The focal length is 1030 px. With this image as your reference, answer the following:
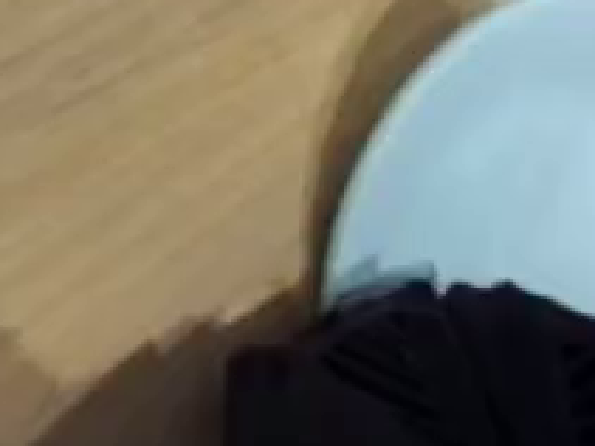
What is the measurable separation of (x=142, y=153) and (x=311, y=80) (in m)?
0.05

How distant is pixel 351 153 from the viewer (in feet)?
0.60

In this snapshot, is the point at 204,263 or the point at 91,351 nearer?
the point at 91,351

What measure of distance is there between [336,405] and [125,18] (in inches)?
2.52

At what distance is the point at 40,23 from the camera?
12.8 centimetres

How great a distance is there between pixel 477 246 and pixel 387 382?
0.155 feet

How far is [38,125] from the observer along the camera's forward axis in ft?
0.43

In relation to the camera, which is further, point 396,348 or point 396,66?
point 396,66

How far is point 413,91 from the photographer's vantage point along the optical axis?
0.642ft

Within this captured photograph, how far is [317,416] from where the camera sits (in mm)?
150

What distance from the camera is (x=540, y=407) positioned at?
0.17m

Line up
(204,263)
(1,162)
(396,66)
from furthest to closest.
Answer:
(396,66) → (204,263) → (1,162)

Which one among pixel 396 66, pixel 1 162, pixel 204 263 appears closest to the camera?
pixel 1 162

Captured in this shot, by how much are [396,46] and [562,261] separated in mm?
55

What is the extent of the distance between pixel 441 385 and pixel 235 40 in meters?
0.06

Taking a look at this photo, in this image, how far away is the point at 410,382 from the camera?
0.17m

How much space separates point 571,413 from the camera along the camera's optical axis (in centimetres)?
16.4

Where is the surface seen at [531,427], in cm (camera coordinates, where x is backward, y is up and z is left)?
(-16.0, -3.1, -3.5)

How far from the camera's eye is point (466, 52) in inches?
7.60

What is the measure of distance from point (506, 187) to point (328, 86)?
0.04m

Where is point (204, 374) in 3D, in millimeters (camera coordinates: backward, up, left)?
(-169, -25, 15)

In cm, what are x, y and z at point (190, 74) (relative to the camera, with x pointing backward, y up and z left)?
(-15.5, 2.3, 1.6)

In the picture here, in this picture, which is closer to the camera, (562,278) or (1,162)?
(1,162)
